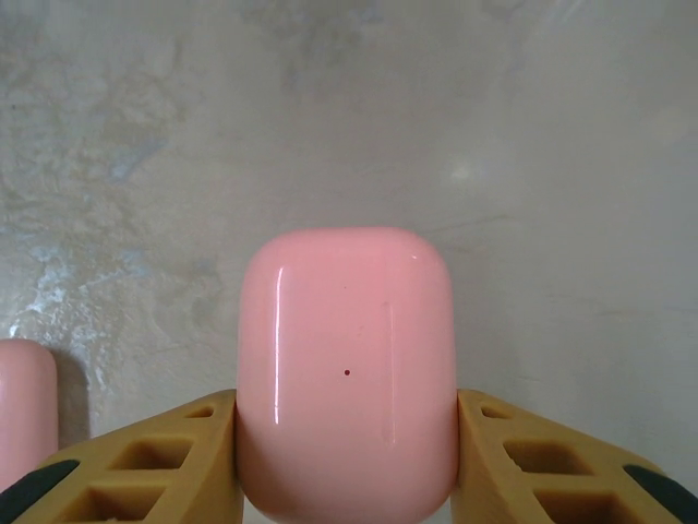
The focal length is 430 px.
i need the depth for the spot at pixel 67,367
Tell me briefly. About 173 millimetres from the camera.
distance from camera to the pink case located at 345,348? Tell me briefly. Maybe 81 millimetres.
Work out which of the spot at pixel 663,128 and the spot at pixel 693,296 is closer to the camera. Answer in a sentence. The spot at pixel 693,296 is nearer.
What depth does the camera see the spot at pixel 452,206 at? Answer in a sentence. It's 236 millimetres away.
